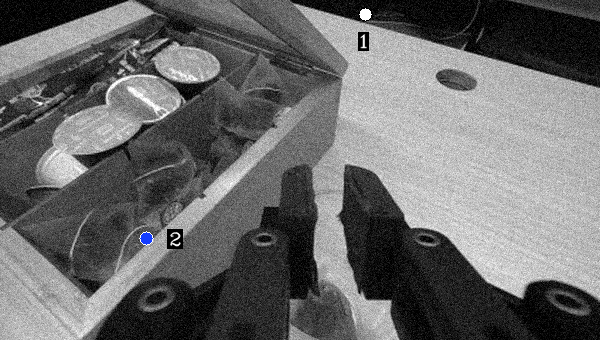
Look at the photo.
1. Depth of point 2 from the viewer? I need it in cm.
17.9 cm
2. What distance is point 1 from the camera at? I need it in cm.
195.7 cm
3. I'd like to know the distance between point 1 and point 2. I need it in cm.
211.7 cm
